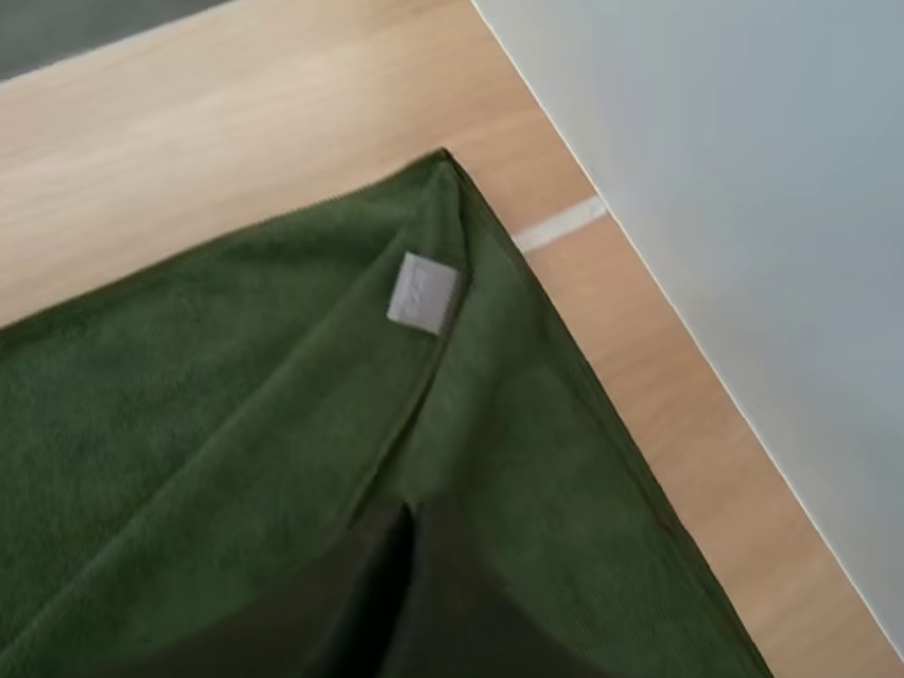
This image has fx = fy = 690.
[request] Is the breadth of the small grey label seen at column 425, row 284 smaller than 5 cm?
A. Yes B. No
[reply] A
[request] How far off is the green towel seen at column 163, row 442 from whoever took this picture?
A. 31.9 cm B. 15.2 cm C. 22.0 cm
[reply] A
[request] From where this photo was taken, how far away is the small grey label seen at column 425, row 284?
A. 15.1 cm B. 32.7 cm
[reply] B
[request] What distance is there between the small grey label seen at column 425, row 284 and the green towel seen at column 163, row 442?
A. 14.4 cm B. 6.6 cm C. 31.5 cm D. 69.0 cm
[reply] A
